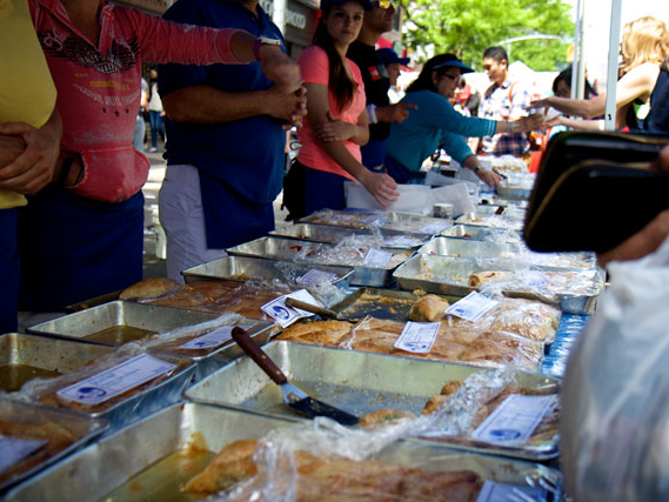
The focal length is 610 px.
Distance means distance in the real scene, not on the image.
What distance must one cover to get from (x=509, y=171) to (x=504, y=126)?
794 millimetres

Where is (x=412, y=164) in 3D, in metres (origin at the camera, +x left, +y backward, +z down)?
(-0.61, -4.84, -0.68)

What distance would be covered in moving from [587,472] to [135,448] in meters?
0.70

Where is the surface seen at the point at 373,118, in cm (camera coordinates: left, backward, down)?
(-25, -391, -84)

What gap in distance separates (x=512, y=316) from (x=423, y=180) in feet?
10.2

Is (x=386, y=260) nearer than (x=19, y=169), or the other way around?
(x=19, y=169)

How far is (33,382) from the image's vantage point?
1.15 meters

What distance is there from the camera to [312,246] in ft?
8.26

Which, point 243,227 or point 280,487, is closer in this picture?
point 280,487

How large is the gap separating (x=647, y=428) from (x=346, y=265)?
5.37ft

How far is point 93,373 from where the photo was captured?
4.00 ft

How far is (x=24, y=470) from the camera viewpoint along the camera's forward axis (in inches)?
34.2

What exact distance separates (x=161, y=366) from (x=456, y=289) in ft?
3.43

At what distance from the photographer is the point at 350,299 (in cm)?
200

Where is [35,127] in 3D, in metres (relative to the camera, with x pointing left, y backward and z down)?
(0.86, -1.75, -0.35)

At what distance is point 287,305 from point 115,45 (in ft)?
3.69

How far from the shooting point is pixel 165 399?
1194mm

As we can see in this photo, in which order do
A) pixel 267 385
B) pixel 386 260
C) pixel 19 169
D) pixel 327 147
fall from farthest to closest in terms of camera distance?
pixel 327 147
pixel 386 260
pixel 19 169
pixel 267 385

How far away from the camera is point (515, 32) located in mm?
26961

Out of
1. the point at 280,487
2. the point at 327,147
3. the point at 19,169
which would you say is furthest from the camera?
the point at 327,147

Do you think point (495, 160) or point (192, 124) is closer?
point (192, 124)

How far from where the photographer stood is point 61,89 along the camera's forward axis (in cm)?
199

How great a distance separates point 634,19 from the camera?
423 centimetres
